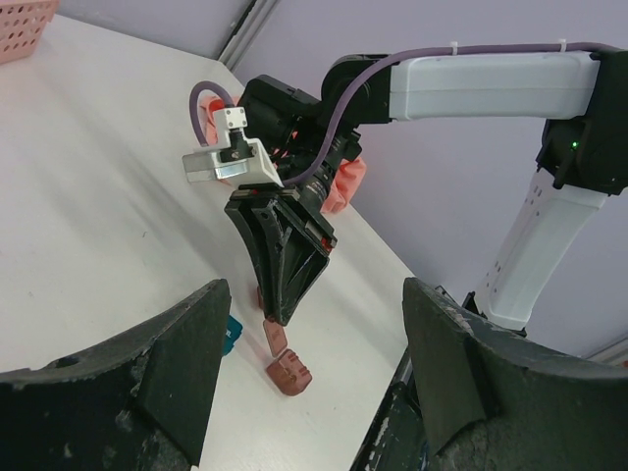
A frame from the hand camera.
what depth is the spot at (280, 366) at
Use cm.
36.4
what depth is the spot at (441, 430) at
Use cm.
10.1
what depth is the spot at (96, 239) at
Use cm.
34.3
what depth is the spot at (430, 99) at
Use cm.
34.8
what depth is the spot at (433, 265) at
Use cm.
84.0
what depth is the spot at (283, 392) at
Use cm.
37.0
